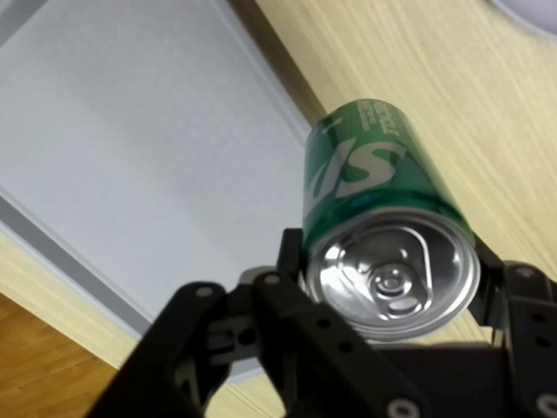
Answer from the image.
how far is the green can at (366, 168) from point (532, 295) in real life Answer: 6.5 centimeters
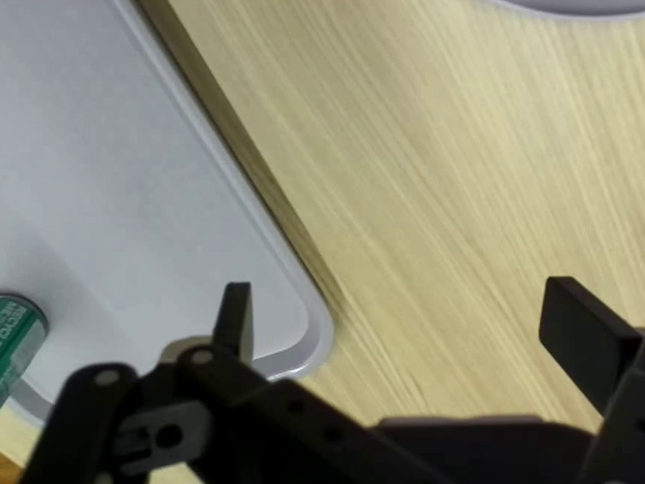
how far is point (313, 219) from point (543, 199) in real life Answer: 14.4 centimeters
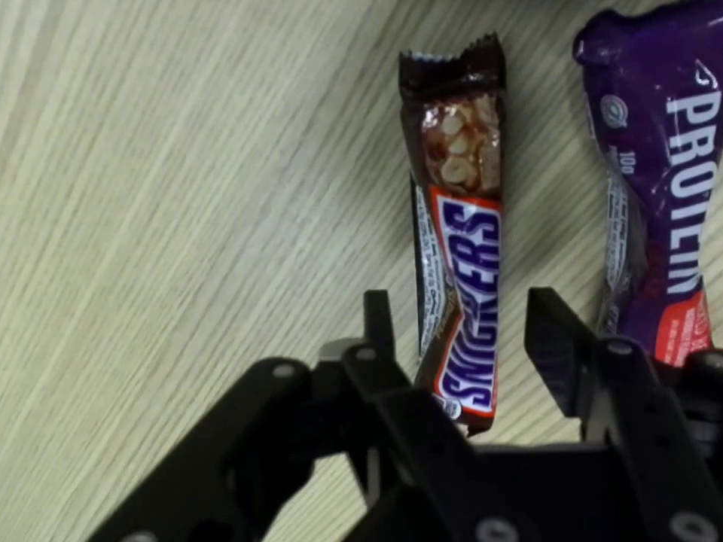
how far is point (13, 479) from point (443, 297) in real life Answer: 23.9 centimeters
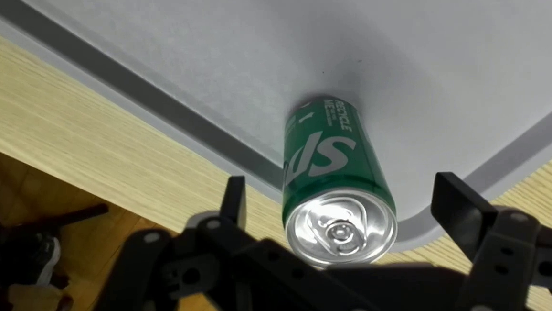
how far is the upright Sprite can at (326, 142) from point (102, 97) in real life Answer: 17.4 centimeters
